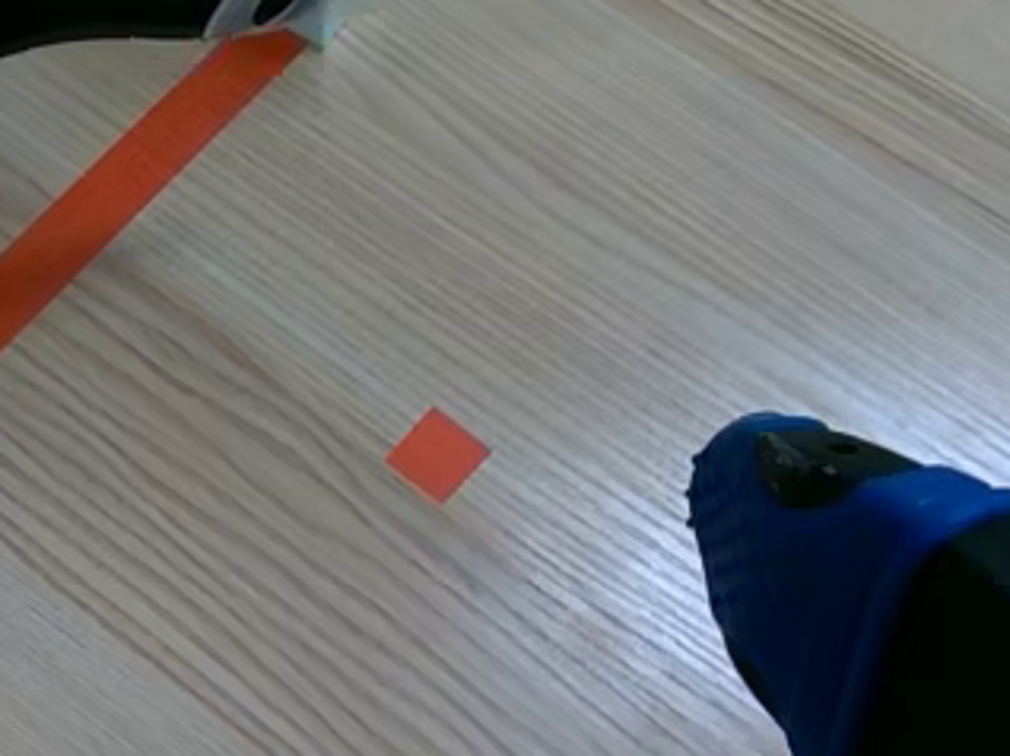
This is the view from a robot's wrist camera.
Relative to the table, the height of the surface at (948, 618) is 22cm.
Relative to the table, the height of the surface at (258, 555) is 0cm.
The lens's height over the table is 30cm.
